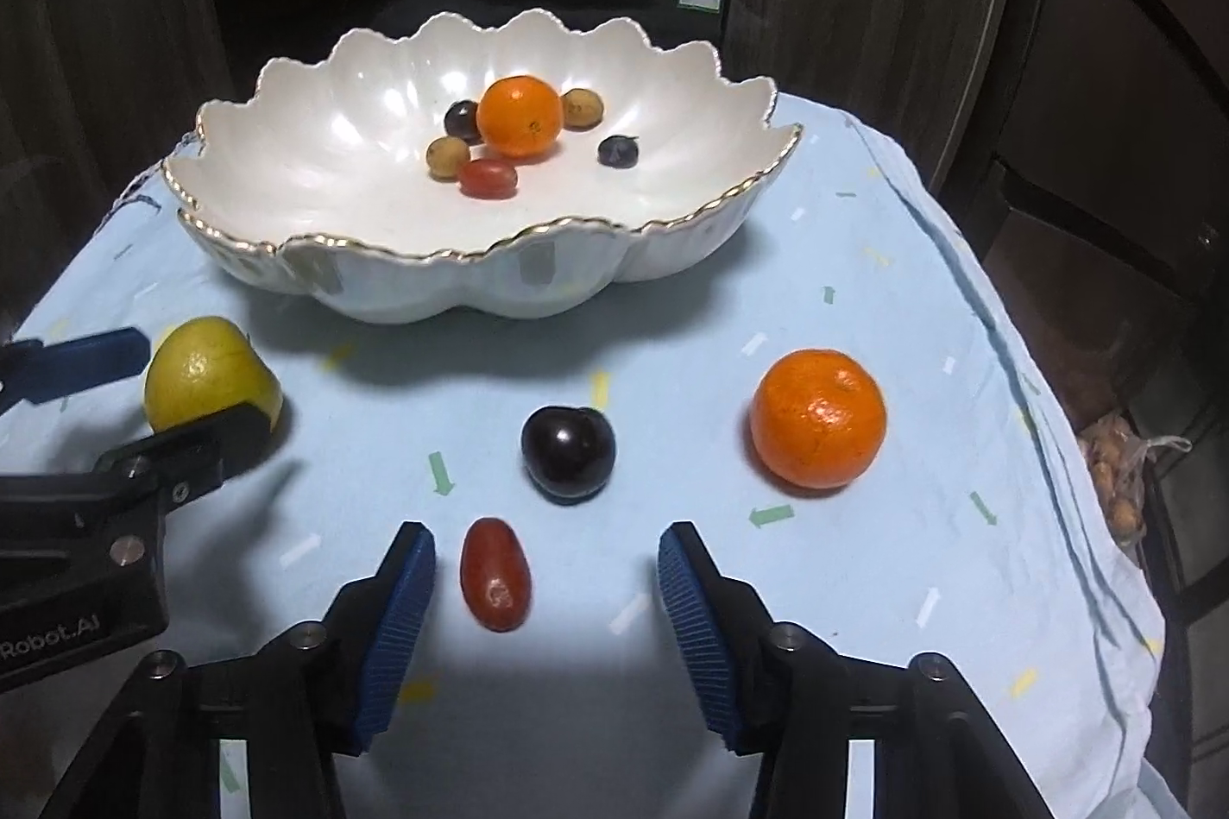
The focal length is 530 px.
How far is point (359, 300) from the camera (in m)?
0.145
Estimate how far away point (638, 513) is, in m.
0.149
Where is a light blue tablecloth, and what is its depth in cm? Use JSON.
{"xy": [885, 280], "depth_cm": 21.9}
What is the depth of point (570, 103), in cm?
28.1
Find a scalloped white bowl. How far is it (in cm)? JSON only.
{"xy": [332, 176], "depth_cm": 26.1}
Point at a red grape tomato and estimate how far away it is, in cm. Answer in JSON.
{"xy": [496, 575], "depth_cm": 12.3}
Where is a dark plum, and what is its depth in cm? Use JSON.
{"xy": [567, 454], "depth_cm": 14.1}
